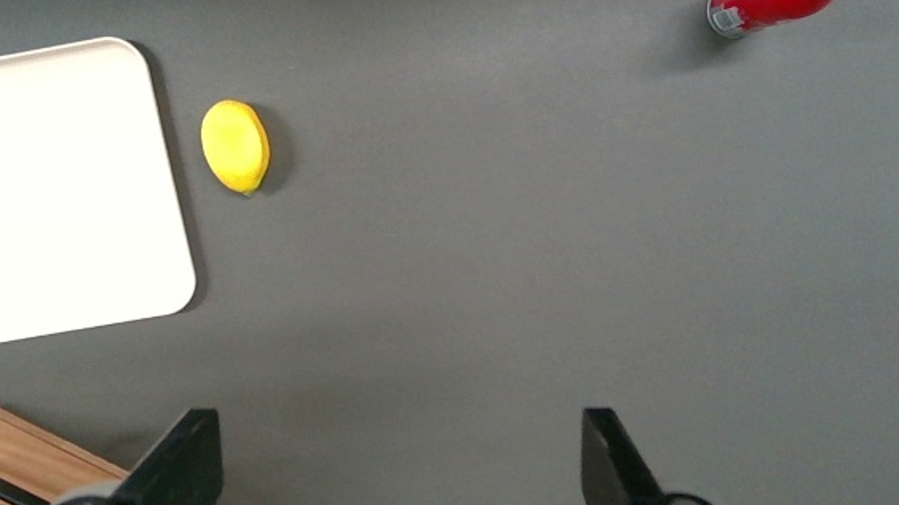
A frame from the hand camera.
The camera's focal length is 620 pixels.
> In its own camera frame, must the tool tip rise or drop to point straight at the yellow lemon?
up
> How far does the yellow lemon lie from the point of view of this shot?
55.1 cm
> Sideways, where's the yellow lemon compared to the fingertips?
left 16.9 cm
